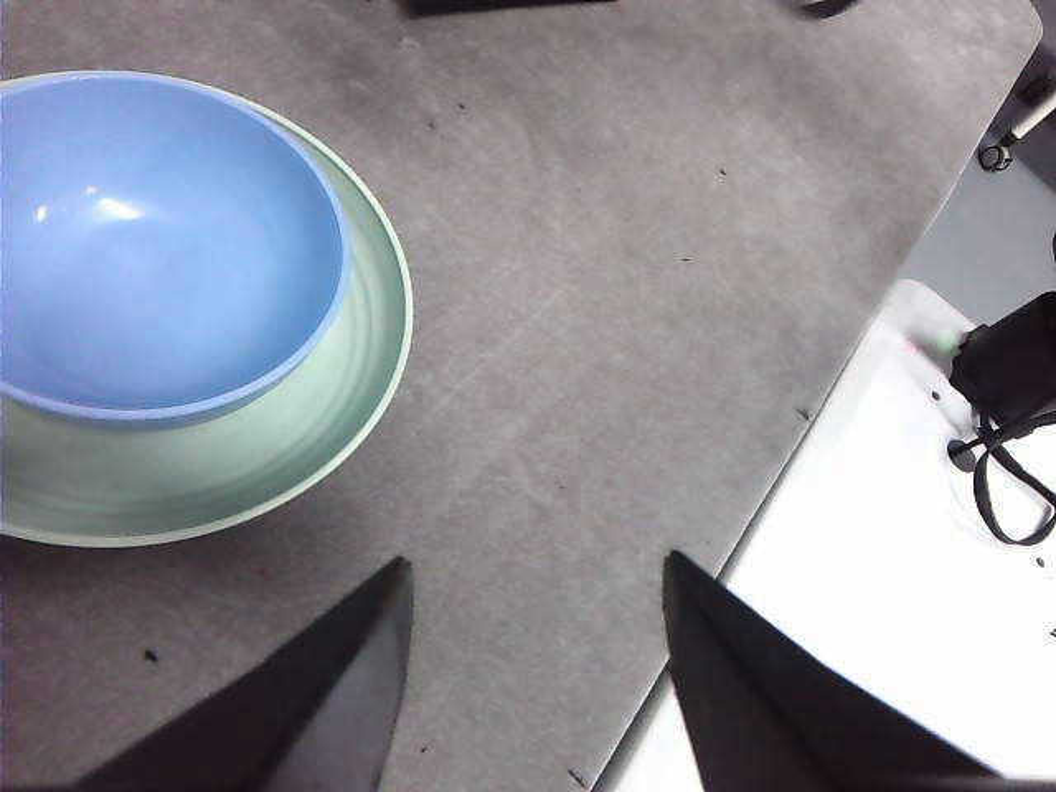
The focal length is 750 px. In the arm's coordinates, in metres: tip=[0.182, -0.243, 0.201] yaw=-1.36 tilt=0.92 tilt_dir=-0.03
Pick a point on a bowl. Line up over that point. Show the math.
Bowl: pixel (150, 248)
Where the gripper would land: (391, 719)
Error right in the picture ≈ -0.111 m
Error up in the picture ≈ 0.157 m
Picture right, in the arm's axes = (cos(yaw), sin(yaw)) = (cos(-1.36), sin(-1.36)) = (0.209, -0.978)
Picture up, in the arm's axes = (-sin(yaw), cos(yaw)) = (0.978, 0.209)
Move = error right × picture right + error up × picture up = -0.111 × (0.209, -0.978) + 0.157 × (0.978, 0.209) = (0.130, 0.141) m
Target = tip + move = (0.182, -0.243) + (0.130, 0.141) = (0.312, -0.102) m
Distance to move = √(0.130² + 0.141²) = 0.192 m
Already lined up (within 0.02 m)? 0.192 ≥ 0.02, so no
